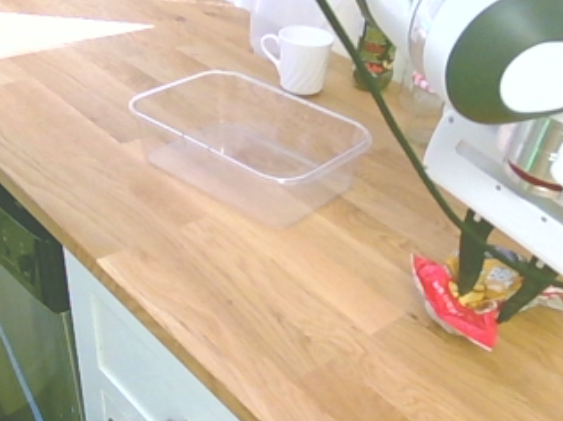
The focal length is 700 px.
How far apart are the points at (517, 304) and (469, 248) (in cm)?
6.3
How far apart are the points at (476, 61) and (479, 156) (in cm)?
18.2
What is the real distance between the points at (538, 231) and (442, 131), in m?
0.114
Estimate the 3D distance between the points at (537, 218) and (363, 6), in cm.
20.4
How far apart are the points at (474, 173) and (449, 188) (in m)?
0.032
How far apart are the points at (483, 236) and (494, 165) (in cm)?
6.9
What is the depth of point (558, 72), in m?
0.389
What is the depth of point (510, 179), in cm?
53.8
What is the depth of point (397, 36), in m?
0.442
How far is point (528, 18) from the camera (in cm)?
36.7
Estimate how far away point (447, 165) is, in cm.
58.1
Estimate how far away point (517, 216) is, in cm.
54.3
